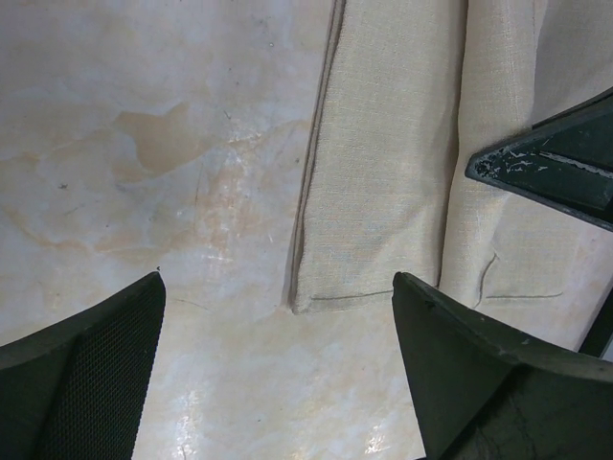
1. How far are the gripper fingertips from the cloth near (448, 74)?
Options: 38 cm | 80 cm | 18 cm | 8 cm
18 cm
